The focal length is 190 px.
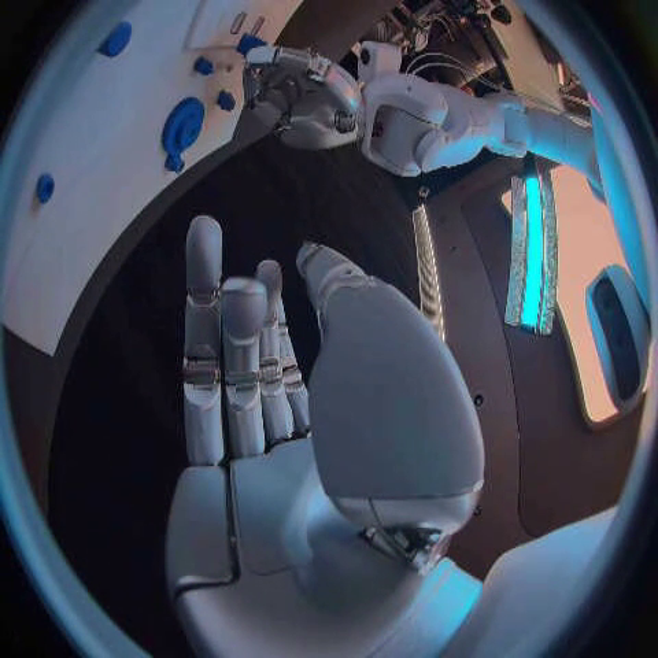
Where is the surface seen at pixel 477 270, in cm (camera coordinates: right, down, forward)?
(150.6, -45.3, 139.1)

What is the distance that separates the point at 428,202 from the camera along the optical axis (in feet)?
7.169

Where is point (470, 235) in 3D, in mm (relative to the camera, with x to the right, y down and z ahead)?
(1601, -815, 1522)

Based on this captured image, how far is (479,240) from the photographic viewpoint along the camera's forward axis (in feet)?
4.691

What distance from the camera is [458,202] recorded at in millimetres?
1738

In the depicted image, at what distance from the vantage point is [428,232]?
206.9cm

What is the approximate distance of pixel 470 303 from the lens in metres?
1.392

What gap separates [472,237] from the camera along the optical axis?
150.6 centimetres

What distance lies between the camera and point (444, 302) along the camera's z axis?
1.646 m

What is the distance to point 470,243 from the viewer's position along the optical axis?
59.41 inches

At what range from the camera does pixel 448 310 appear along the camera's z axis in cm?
158.1
